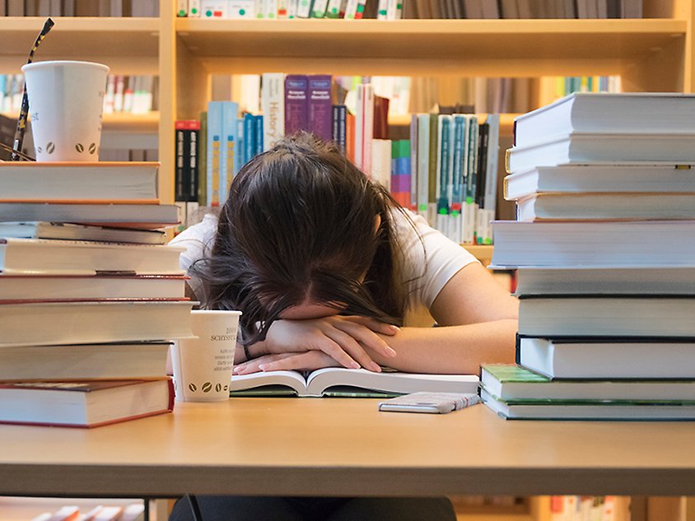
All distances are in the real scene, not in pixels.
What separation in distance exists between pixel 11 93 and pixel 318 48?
1.53 metres

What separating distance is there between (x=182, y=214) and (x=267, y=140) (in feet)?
0.93

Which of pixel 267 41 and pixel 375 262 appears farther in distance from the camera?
pixel 267 41

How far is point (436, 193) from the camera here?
7.09ft

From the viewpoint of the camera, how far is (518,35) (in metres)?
2.14

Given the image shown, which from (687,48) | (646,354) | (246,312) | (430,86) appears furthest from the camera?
(430,86)

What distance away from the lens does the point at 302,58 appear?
2.35 metres

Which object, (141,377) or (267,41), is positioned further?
(267,41)

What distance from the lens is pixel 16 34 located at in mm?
2131

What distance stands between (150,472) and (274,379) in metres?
0.45

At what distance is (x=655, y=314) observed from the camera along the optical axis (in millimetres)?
801

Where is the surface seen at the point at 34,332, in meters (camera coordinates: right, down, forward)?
(-0.28, 0.06, 0.76)

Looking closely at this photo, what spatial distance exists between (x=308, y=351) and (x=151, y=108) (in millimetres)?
2281

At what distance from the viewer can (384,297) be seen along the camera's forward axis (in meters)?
1.50

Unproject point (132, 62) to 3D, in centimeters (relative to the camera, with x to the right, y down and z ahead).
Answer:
(-60, -55, 236)

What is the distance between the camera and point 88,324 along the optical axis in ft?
2.57

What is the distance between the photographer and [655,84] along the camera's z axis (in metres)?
2.27

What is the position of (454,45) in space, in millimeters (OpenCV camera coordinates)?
(281, -563, 2240)

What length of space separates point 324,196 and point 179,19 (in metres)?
1.09

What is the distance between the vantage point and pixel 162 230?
3.05 feet

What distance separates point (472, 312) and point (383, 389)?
0.59 metres

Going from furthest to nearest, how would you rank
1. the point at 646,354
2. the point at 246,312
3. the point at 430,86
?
the point at 430,86, the point at 246,312, the point at 646,354
